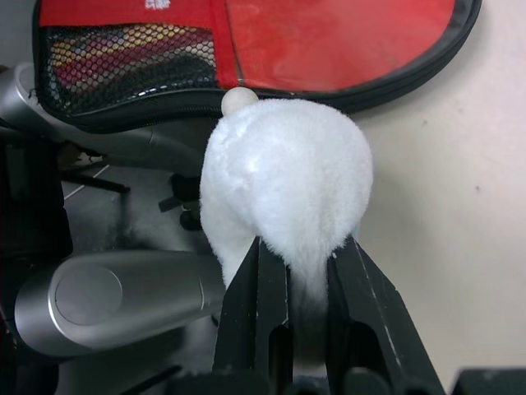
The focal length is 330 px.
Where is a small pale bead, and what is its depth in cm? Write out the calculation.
Pixel: (239, 99)
Opposite edges: (221, 106), (251, 91)
Span in the image = √((251 − 221)² + (106 − 91)²) = 34 px
Actual span ≈ 1.1 cm
Distance from the camera = focal length × actual span ÷ span in the image = 330 × 1.1 ÷ 34 = 10.7 cm
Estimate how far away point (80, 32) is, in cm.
20.2
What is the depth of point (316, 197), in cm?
7.3
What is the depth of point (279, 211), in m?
0.072
